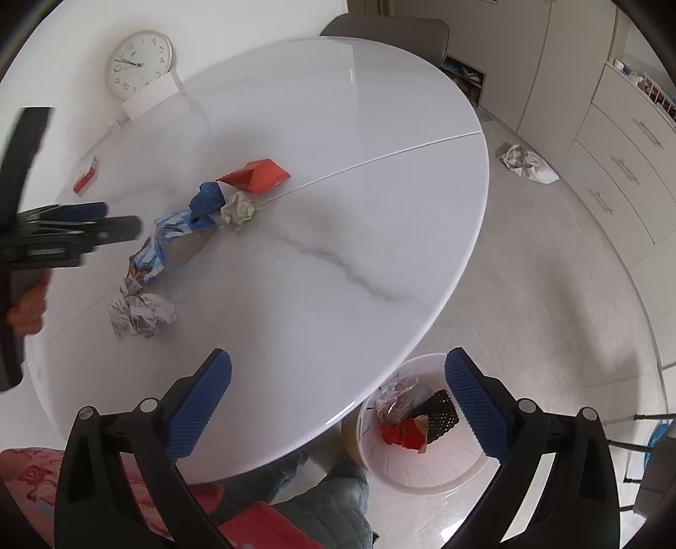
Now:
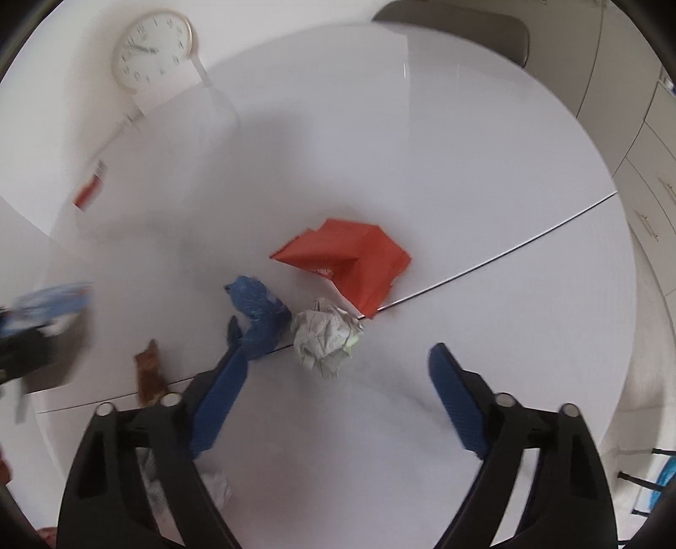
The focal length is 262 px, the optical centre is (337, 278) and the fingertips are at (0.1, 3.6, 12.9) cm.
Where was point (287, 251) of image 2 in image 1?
[222, 174]
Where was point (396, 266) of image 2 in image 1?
[279, 177]
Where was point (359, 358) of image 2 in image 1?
[256, 221]
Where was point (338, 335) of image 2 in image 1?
[242, 204]
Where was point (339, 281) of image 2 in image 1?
[248, 188]
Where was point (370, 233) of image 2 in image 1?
[264, 161]
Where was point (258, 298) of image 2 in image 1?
[208, 193]
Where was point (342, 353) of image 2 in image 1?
[246, 216]
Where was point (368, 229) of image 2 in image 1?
[263, 160]
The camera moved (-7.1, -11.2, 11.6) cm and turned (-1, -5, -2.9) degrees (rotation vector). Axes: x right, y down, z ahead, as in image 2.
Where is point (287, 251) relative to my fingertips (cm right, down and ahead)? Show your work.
Match in image 1: (222, 174)
Lens distortion: too large to triangulate
Depth by eye ≈ 15.6 cm
Right of the camera = (x − centre x) × depth ÷ focal length = (287 − 337) × 15.6 ÷ 262 = -3.0 cm
Down from the camera = (y − centre y) × depth ÷ focal length = (251 − 278) × 15.6 ÷ 262 = -1.6 cm
Offset = (right, down, depth) − fingertips = (-3.0, -1.6, 15.6) − (0.1, 3.6, 12.9) = (-3.1, -5.2, 2.7) cm
Between the fingers? no
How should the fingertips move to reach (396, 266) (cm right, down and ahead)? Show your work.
Match in image 1: (279, 177)
Lens distortion: too large to triangulate
Depth by eye ≈ 14.9 cm
Right of the camera = (x − centre x) × depth ÷ focal length = (396 − 337) × 14.9 ÷ 262 = 3.4 cm
Down from the camera = (y − centre y) × depth ÷ focal length = (266 − 278) × 14.9 ÷ 262 = -0.7 cm
Offset = (right, down, depth) − fingertips = (3.4, -0.7, 14.9) − (0.1, 3.6, 12.9) = (3.3, -4.3, 2.0) cm
Between the fingers? no
